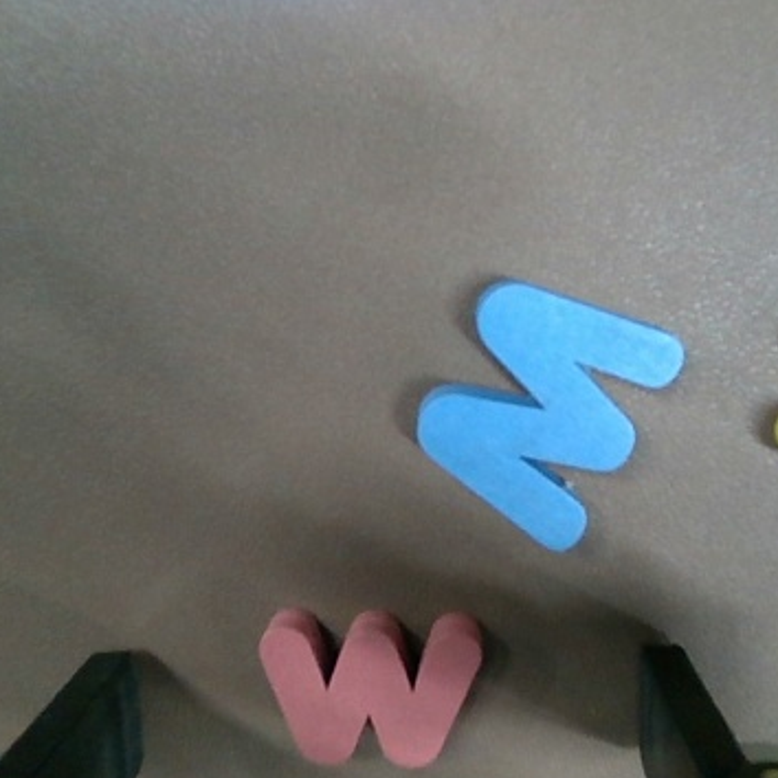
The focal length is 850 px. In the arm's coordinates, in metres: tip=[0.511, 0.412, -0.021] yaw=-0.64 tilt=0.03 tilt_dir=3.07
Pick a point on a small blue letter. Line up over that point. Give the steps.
Small blue letter: pixel (497, 440)
Where the gripper would land: (390, 660)
Error right in the picture ≈ 0.020 m
Error up in the picture ≈ 0.049 m
Picture right, in the arm's axes = (cos(yaw), sin(yaw)) = (cos(-0.64), sin(-0.64)) = (0.802, -0.597)
Picture up, in the arm's axes = (-sin(yaw), cos(yaw)) = (0.597, 0.802)
Move = error right * picture right + error up * picture up = 0.020 * (0.802, -0.597) + 0.049 * (0.597, 0.802) = (0.045, 0.027) m
New position = tip + move = (0.511, 0.412) + (0.045, 0.027) = (0.556, 0.439) m
Distance to move = sqrt(0.045^2 + 0.027^2) = 0.052 m
Lined up before the move (within 0.02 m)? 0.052 >= 0.02, so no
